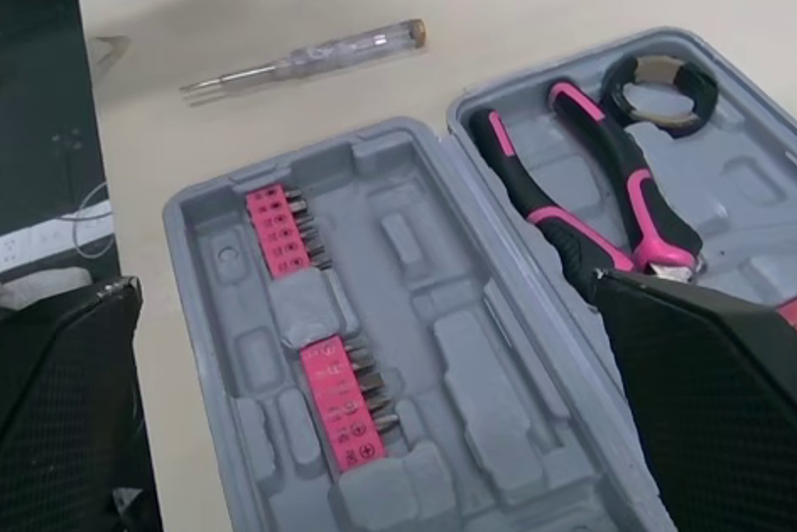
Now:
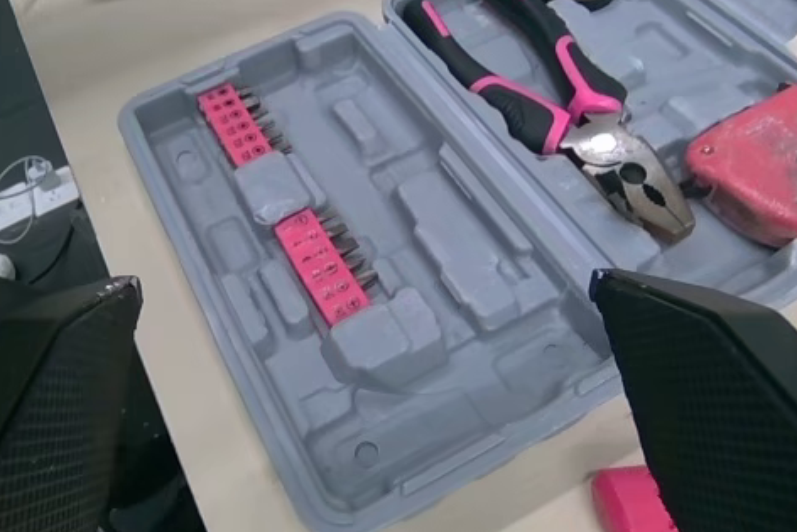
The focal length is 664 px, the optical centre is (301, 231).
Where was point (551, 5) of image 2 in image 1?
[630, 131]
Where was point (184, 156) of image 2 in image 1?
[227, 252]
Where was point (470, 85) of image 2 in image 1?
[527, 214]
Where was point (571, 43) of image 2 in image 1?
[646, 178]
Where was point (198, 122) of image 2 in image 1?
[244, 219]
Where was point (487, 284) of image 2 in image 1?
[513, 453]
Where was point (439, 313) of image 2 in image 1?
[459, 475]
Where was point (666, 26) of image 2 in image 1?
[760, 165]
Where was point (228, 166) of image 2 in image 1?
[266, 273]
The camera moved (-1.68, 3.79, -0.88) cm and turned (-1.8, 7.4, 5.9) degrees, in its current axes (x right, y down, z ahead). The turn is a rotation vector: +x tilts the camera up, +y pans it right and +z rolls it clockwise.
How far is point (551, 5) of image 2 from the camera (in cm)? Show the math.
In image 1: (630, 131)
Lens distortion: small
Without the rotation = (630, 131) rotated by (1.8, -7.4, -5.9) degrees = (519, 88)
Parallax in y = 88 − 5 = 83 px
Pixels from centre = 88 − 231 = -143 px
Depth = (focal length × move down − pixels from centre × move ahead) ÷ parallax = (664 × 3.79 − (-143) × (-0.88)) ÷ 83 = (2516.56 − 125.84) ÷ 83 = 2390.72 ÷ 83 = 28.8 cm
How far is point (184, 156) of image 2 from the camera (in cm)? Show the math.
In image 1: (227, 252)
Lens distortion: small
Without the rotation = (227, 252) rotated by (1.8, -7.4, -5.9) degrees = (140, 244)
Parallax in y = 244 − 156 = 88 px
Pixels from centre = 244 − 231 = 13 px
Depth = (focal length × move down − pixels from centre × move ahead) ÷ parallax = (664 × 3.79 − 13 × (-0.88)) ÷ 88 = (2516.56 − (-11.44)) ÷ 88 = 2528 ÷ 88 = 28.7 cm
